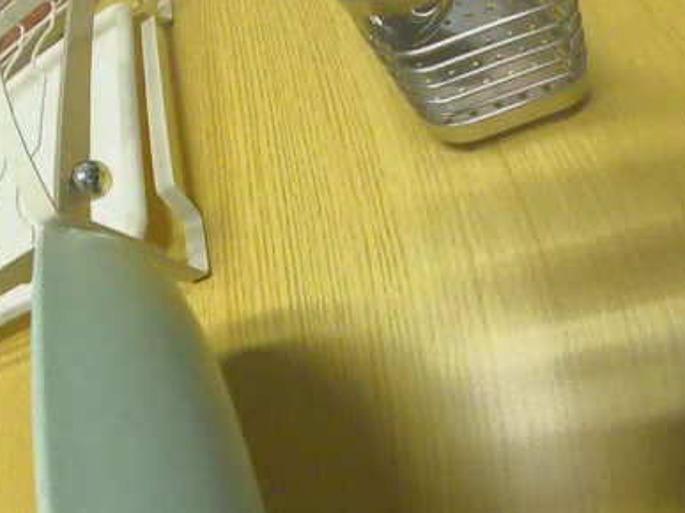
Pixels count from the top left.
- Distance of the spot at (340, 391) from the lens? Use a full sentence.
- In camera coordinates, the spot at (340, 391) has a depth of 8.5 inches.
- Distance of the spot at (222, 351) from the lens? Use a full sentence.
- In camera coordinates, the spot at (222, 351) has a depth of 9.8 inches.
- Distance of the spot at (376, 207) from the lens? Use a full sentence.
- In camera coordinates, the spot at (376, 207) has a depth of 9.5 inches.
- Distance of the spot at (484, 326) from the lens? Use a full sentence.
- In camera coordinates, the spot at (484, 326) has a depth of 7.9 inches.
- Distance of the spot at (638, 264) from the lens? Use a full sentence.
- In camera coordinates, the spot at (638, 264) has a depth of 7.2 inches.
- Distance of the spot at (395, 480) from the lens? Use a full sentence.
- In camera coordinates, the spot at (395, 480) has a depth of 7.6 inches.
